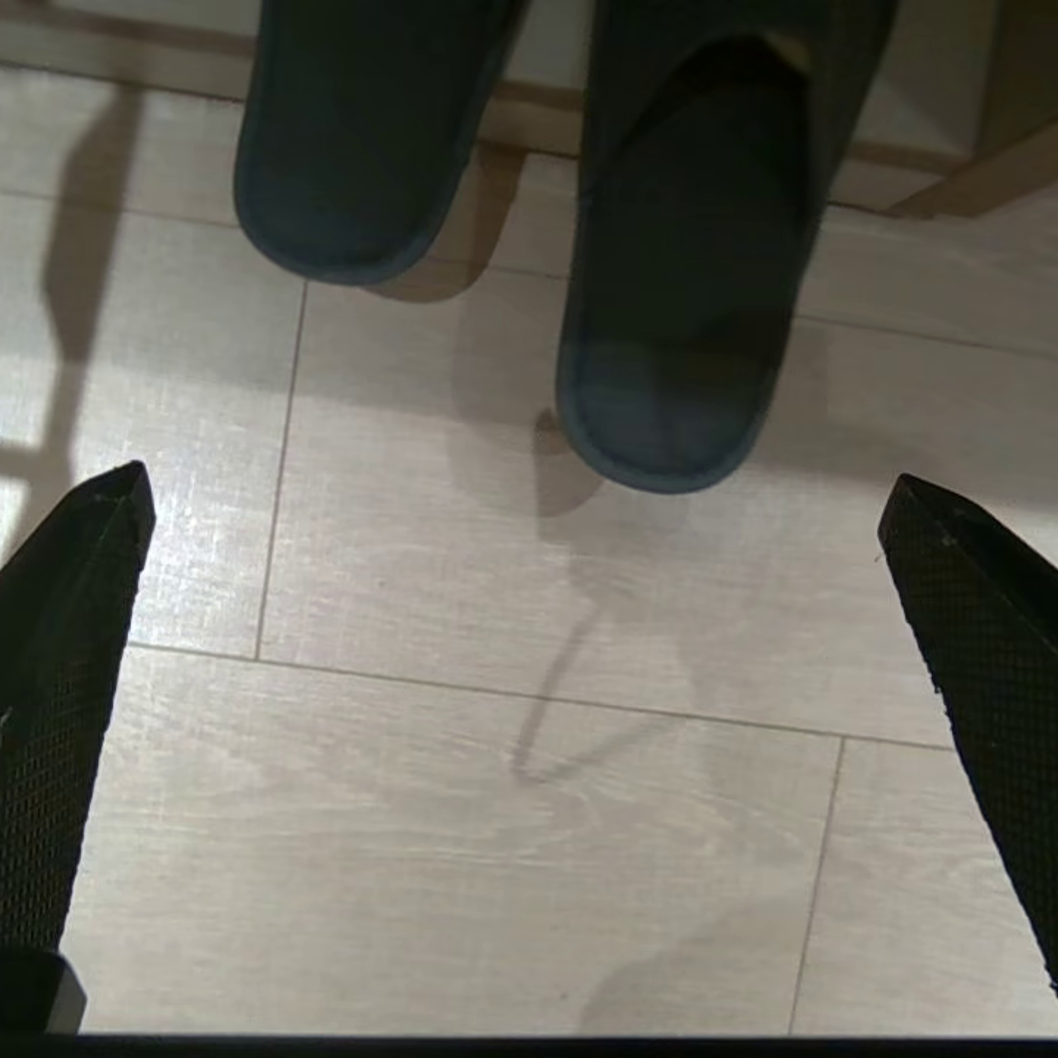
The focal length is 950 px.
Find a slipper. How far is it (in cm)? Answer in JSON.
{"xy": [375, 68], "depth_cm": 33.2}
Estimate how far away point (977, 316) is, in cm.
45.3
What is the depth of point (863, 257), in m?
0.449
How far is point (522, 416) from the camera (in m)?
0.444
